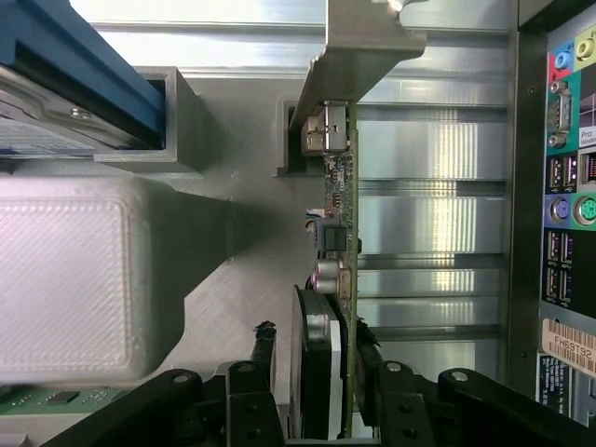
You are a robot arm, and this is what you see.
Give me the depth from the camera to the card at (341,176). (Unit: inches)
4.8
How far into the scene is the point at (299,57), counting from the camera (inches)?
7.5
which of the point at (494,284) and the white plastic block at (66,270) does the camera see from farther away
point at (494,284)
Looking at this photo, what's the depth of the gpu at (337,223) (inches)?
4.9
